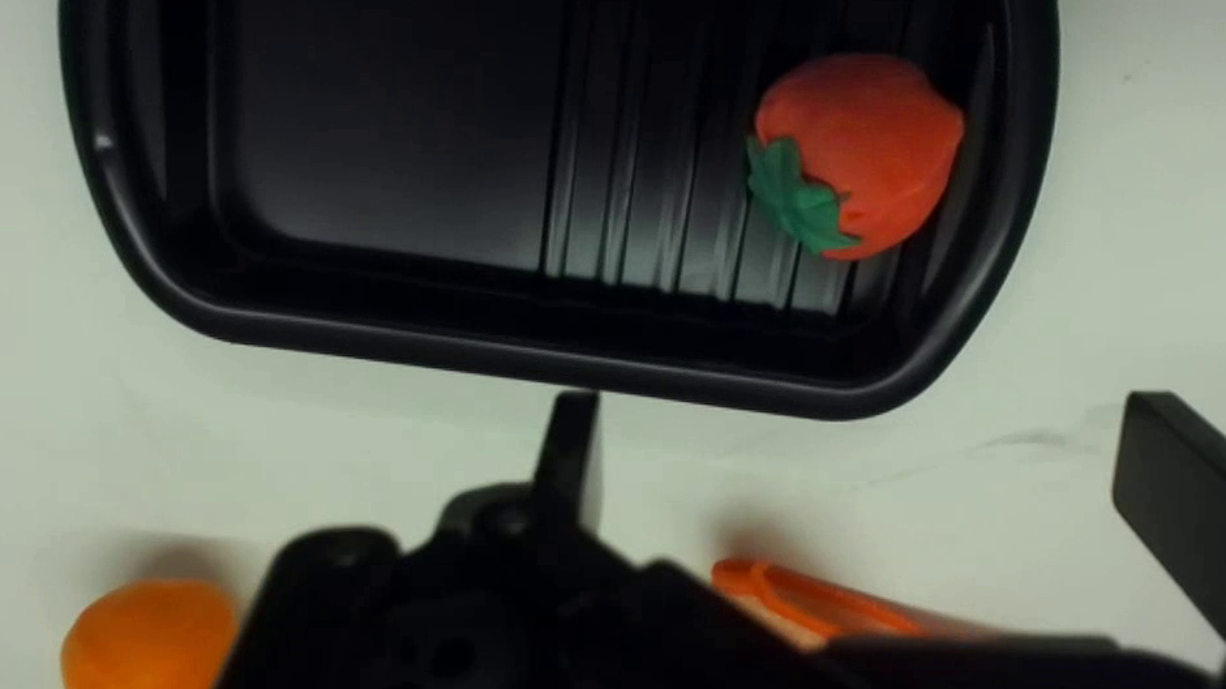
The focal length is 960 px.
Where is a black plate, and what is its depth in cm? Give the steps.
Location: (428, 45)
Edges: (68, 98), (1048, 134)
Size in pixels = √((1048 - 68)² + (134 - 98)²) = 981 px
Real size ≈ 25.7 cm
Distance from the camera = focal length · real size / size in pixels = 960 · 25.7 / 981 = 25.1 cm
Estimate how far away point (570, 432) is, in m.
0.138
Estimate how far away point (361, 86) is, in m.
0.278
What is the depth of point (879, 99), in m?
0.230
